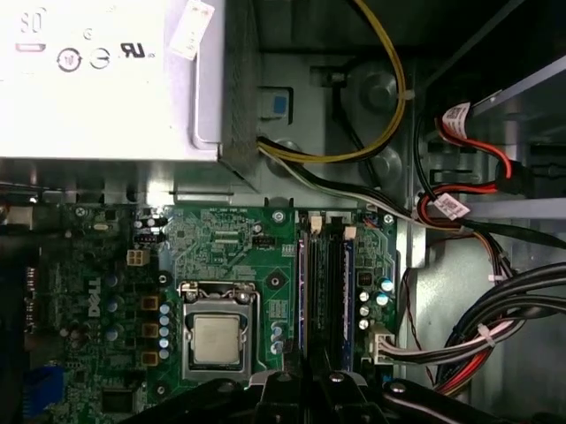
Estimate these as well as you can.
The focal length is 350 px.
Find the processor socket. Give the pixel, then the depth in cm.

x=217, y=341, 23 cm

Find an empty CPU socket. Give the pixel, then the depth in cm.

No empty CPU socket in view

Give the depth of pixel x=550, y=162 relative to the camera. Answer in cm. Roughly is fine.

24 cm

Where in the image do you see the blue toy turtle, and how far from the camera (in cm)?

Not in view

